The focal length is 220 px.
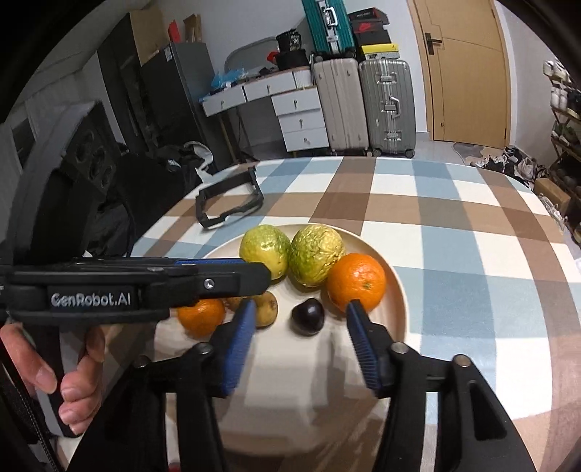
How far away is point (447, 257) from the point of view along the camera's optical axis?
0.179 metres

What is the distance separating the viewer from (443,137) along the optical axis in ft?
5.208

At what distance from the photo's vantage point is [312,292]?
18.3 centimetres

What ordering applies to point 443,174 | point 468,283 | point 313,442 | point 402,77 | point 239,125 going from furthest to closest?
point 239,125
point 402,77
point 443,174
point 468,283
point 313,442

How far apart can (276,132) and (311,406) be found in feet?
7.345

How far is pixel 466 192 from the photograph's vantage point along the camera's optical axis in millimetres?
245

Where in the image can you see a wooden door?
[465, 69]

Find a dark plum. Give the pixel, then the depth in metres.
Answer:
(308, 315), 0.145 metres

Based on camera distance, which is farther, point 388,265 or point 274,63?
point 274,63

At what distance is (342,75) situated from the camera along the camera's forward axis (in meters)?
1.114

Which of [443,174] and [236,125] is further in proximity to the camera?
[236,125]

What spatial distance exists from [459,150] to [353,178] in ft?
6.059

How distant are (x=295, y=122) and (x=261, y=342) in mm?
1660

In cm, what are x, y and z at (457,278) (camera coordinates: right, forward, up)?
(13.7, 16.0, -2.4)

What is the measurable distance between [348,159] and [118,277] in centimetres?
41.2

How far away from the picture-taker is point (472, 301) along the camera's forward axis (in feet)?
0.460

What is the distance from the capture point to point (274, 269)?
0.179 meters

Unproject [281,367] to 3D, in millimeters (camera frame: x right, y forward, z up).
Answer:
(-14, 141, -82)

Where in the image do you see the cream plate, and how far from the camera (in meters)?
(398,291), 0.139 meters

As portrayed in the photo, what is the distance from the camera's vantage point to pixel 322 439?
0.325ft
